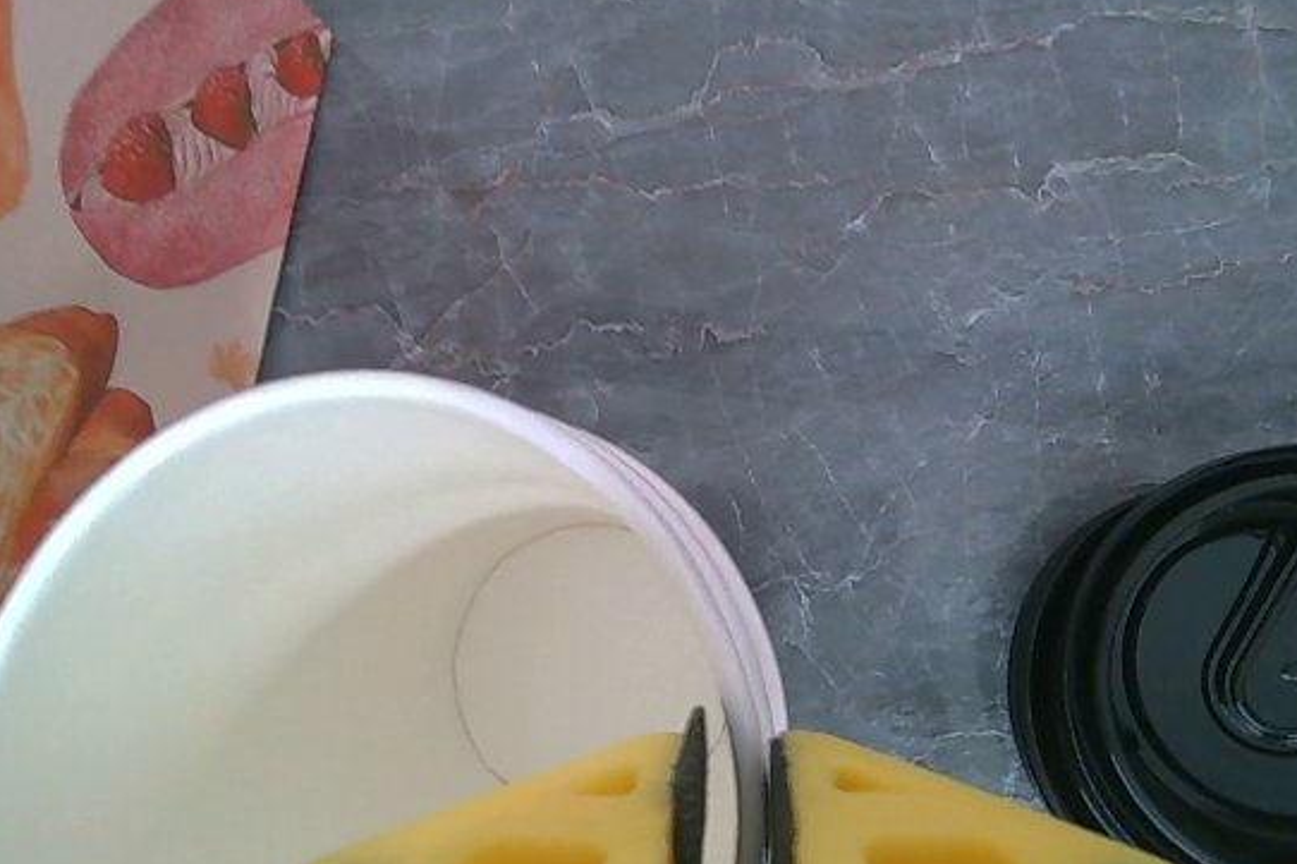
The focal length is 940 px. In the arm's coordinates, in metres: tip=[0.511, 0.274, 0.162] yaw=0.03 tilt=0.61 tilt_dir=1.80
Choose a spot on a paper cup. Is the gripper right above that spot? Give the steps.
Paper cup: pixel (245, 642)
Spot straight below the gripper: (736, 772)
Gap right in the image ≈ -0.074 m
Gap up in the image ≈ 0.009 m
Image right, in the arm's axes = (cos(yaw), sin(yaw)) = (cos(0.03), sin(0.03)) = (1.000, 0.030)
Image up, in the arm's axes = (-sin(yaw), cos(yaw)) = (-0.030, 1.000)
Move = gap right × image right + gap up × image up = -0.074 × (1.000, 0.030) + 0.009 × (-0.030, 1.000) = (-0.074, 0.007) m
New position = tip + move = (0.511, 0.274) + (-0.074, 0.007) = (0.437, 0.281) m
Length of the move = √((-0.074)² + 0.007²) = 0.074 m
Lined up (within 0.02 m)? 0.074 ≥ 0.02, so no
